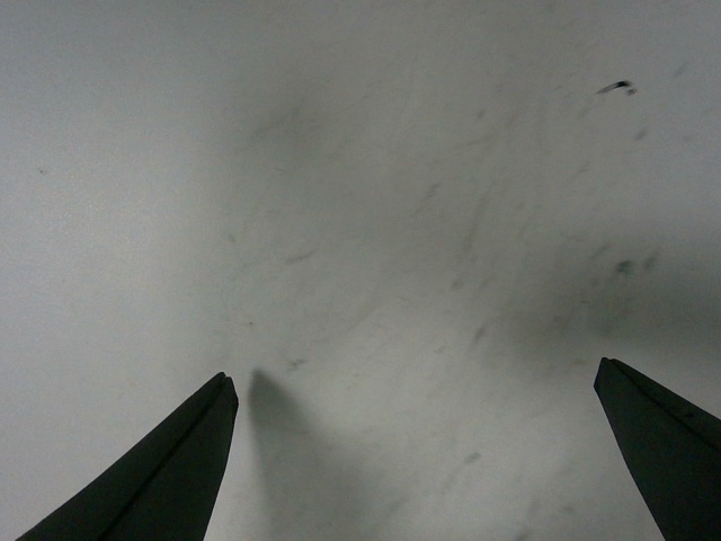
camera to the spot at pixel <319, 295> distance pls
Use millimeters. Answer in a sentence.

The estimated depth of the spot at pixel <319, 295> from the camera is 107 millimeters.

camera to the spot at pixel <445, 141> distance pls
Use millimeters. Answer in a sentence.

The estimated depth of the spot at pixel <445, 141> from the camera is 108 millimeters.

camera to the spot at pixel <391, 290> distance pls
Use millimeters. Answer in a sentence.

The estimated depth of the spot at pixel <391, 290> from the camera is 108 millimeters.

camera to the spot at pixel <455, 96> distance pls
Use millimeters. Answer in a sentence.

The estimated depth of the spot at pixel <455, 96> from the camera is 108 millimeters.

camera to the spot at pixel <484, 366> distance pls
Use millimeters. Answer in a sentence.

The estimated depth of the spot at pixel <484, 366> from the camera is 109 millimeters.

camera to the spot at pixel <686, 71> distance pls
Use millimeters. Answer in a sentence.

The estimated depth of the spot at pixel <686, 71> from the camera is 113 millimeters.

